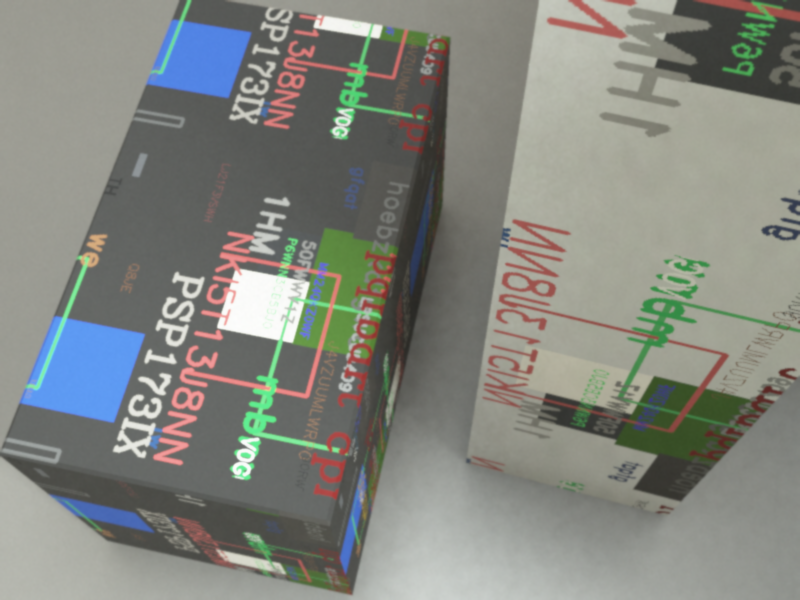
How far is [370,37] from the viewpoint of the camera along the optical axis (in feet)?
0.769

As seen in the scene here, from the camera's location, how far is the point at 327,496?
0.189m

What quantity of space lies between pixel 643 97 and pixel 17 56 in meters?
0.266

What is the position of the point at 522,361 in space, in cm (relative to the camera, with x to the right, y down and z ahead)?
(2.4, 1.2, 19.9)

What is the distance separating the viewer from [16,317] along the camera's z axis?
29.0 centimetres

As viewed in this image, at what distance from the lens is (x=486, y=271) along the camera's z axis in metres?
0.295

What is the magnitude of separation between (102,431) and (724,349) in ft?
0.377

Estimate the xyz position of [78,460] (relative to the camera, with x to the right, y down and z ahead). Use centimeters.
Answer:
(-6.1, 3.0, 19.2)

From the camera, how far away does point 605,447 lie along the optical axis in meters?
0.230

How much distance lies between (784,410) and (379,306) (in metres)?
0.132

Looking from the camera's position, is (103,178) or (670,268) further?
(103,178)

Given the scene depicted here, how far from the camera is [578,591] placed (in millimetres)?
256

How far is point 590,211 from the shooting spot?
14.5 centimetres

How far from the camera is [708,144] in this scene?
125mm

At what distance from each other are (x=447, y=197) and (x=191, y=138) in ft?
0.335

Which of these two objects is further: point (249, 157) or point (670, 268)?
point (249, 157)

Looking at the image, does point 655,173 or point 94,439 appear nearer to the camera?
point 655,173
